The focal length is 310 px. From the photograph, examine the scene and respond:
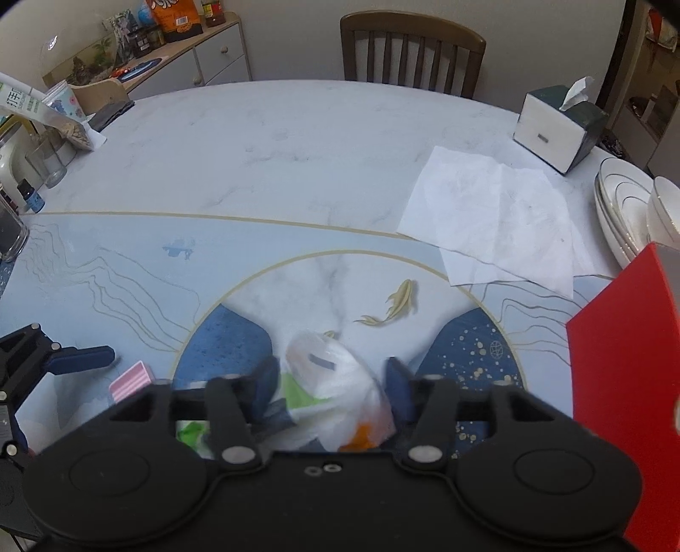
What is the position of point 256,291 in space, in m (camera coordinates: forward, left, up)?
(0.228, 0.057, -0.002)

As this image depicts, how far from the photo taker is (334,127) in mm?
334

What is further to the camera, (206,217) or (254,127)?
(254,127)

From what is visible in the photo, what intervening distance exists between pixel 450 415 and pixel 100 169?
0.506m

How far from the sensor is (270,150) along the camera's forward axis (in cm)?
31.7

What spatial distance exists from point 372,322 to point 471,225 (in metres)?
0.125

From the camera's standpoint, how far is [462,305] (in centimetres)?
21.4

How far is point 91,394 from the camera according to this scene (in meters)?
0.186

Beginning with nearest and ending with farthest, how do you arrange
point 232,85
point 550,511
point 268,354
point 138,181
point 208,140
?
1. point 550,511
2. point 268,354
3. point 138,181
4. point 208,140
5. point 232,85

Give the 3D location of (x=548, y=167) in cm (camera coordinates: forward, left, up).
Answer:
(29.7, -26.0, 14.8)

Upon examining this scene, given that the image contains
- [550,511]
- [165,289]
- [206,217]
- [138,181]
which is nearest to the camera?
[550,511]

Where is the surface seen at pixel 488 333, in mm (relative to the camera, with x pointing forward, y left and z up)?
(202, -108, -31)

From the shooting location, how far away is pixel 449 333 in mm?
204

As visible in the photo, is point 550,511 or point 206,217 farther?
point 206,217

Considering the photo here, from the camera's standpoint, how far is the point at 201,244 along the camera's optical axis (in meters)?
0.254

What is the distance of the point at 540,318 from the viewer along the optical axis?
0.672ft

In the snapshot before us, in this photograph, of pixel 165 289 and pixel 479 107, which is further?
pixel 479 107

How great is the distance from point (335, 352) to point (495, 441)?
95 mm

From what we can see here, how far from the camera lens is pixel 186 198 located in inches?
11.28

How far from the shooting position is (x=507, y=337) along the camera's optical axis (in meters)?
0.200

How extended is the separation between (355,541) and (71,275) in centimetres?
35.3

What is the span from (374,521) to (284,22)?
1188 mm

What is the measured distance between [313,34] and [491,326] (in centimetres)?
107.0
